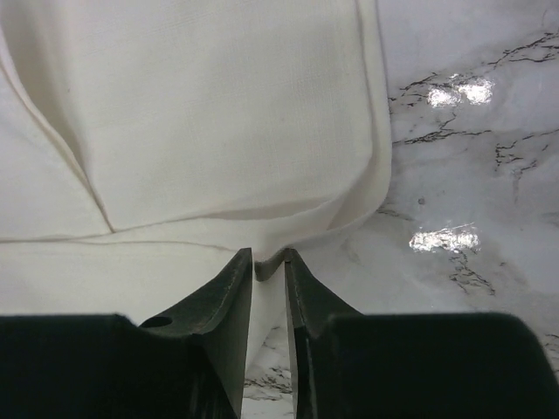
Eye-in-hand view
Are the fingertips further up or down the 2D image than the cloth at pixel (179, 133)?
down
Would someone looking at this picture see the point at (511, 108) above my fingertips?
yes
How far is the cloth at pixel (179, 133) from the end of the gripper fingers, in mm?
85
